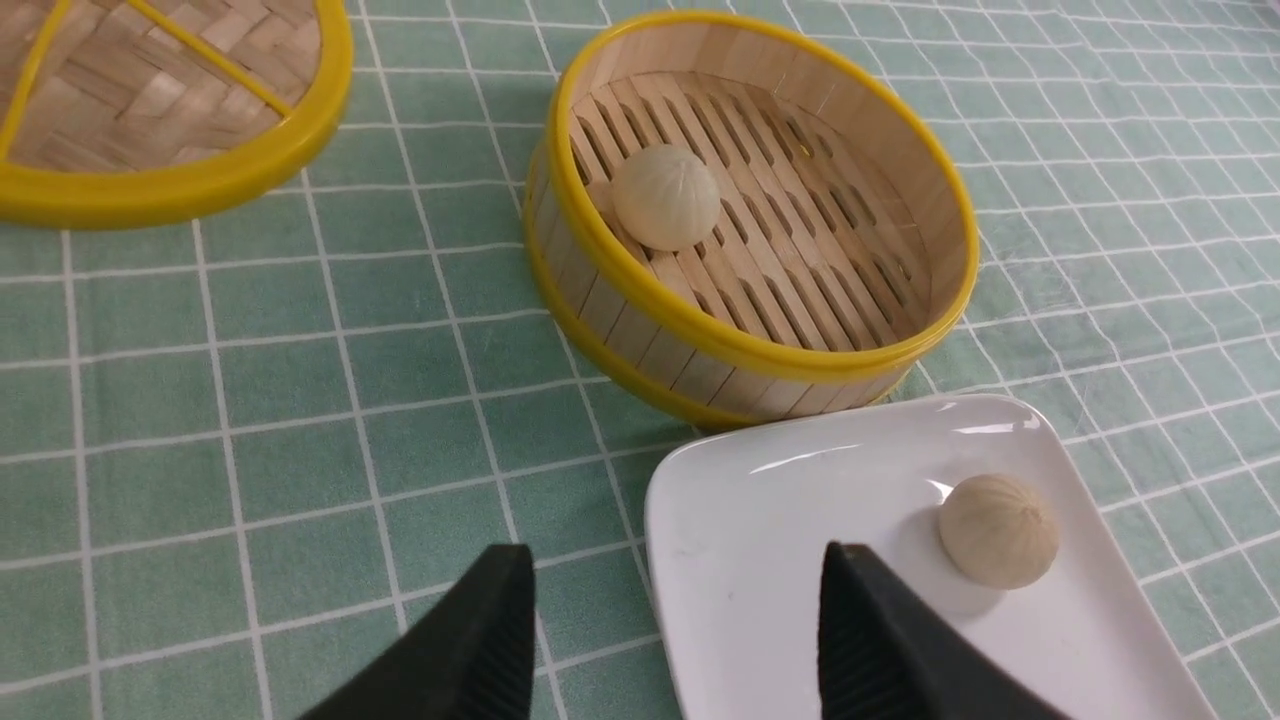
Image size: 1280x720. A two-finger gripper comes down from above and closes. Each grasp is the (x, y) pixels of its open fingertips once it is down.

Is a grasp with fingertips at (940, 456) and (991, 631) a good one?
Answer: Yes

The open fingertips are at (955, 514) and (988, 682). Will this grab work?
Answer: No

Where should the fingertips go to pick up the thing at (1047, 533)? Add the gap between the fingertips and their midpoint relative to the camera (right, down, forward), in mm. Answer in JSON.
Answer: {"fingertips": [[931, 475], [1029, 612]], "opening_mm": 73, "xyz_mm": [154, 79, 418]}

